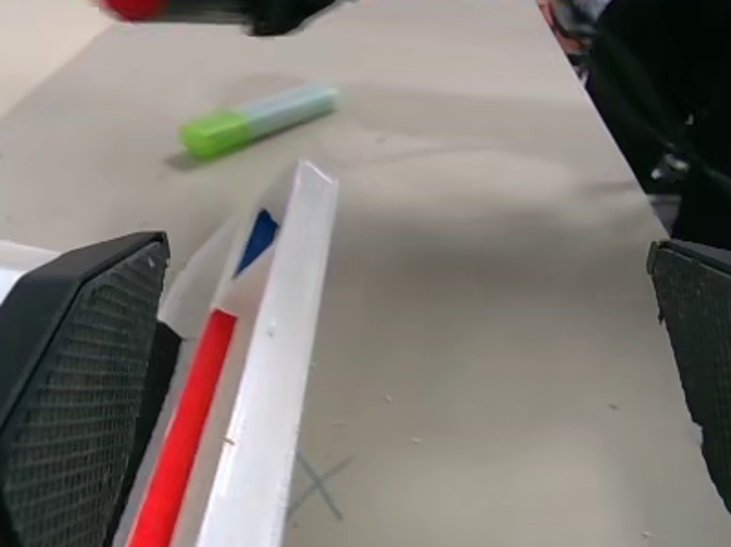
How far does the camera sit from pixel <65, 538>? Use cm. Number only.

6.9

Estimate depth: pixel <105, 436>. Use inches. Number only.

3.1

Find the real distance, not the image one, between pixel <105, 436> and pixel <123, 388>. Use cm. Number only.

0.8

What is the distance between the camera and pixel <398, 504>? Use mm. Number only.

229

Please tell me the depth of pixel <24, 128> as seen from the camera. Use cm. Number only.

47.5

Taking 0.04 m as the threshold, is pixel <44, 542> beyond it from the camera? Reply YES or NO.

YES

